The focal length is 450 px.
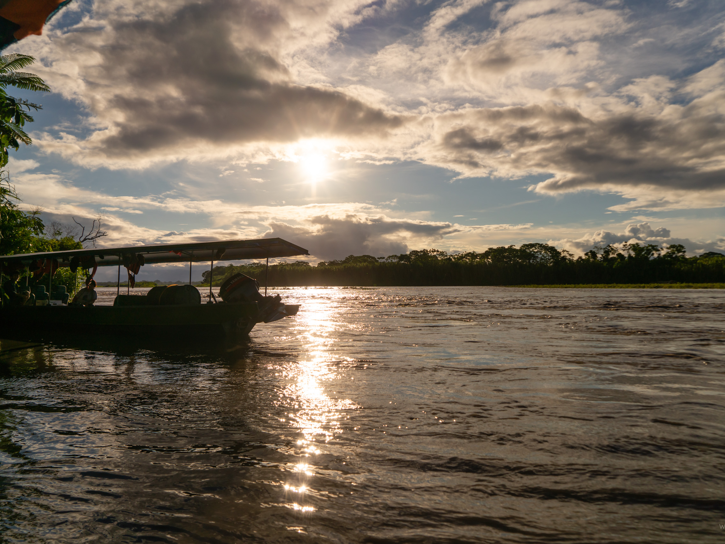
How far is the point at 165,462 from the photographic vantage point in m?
4.22

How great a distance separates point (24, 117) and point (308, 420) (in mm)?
21855

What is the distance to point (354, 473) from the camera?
396cm

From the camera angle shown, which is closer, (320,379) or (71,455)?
(71,455)

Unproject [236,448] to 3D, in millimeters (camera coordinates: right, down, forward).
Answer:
(-1267, 1777, 4580)

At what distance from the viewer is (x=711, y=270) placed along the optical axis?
55.6 metres

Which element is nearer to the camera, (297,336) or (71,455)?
(71,455)

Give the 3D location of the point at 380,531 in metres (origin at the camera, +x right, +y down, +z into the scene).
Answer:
(0.12, 1.72, 3.00)

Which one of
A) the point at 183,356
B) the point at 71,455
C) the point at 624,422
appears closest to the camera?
the point at 71,455

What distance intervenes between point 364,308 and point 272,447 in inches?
873

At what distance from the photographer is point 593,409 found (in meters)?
5.84

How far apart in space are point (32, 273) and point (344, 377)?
17.8 m

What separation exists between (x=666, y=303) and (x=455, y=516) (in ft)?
94.6

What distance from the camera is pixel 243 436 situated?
16.2ft

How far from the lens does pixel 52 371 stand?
9241mm

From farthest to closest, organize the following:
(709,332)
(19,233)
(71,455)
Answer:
(19,233), (709,332), (71,455)

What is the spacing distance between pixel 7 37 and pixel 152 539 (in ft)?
11.8

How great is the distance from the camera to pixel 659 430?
494 centimetres

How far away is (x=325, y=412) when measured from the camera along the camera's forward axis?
592 cm

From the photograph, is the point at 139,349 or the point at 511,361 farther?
the point at 139,349

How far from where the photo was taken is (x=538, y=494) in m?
3.49

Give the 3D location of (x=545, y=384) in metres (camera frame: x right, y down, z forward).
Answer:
(3.00, 1.84, 7.33)

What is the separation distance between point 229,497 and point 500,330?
12781 millimetres
